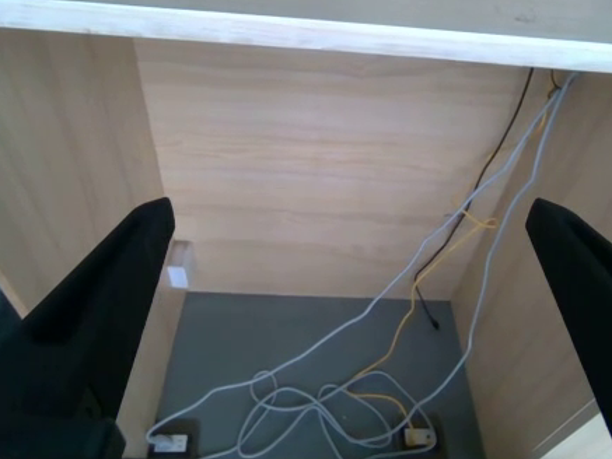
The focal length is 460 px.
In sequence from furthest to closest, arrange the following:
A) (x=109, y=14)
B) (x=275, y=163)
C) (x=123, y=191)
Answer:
(x=275, y=163) → (x=123, y=191) → (x=109, y=14)

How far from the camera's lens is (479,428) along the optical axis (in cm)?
102.8

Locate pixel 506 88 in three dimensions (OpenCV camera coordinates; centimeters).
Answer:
(34.7, -24.3, 78.6)

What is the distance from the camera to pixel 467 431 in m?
1.03

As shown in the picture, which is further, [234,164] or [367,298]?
[367,298]

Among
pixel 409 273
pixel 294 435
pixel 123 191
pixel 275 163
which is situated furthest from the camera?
pixel 409 273

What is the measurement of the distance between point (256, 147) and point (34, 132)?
421 mm

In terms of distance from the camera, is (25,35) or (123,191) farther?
(123,191)

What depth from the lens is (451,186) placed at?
0.95 meters

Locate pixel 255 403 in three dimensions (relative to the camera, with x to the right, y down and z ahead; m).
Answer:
(-0.113, 0.395, 1.035)

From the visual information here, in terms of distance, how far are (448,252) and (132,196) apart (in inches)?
27.86

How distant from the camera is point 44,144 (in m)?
0.52

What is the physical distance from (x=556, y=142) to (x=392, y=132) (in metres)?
0.28

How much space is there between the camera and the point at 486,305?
1004 millimetres

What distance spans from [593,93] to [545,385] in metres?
0.49

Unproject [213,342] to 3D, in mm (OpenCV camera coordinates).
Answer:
(-222, 274, 1111)

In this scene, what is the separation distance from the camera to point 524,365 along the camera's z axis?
33.48 inches

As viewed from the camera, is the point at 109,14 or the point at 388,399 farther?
the point at 388,399

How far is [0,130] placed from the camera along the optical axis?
1.487ft

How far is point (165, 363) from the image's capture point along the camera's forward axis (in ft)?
3.47

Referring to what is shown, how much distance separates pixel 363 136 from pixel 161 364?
2.166 feet

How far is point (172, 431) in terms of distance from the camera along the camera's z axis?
0.99m
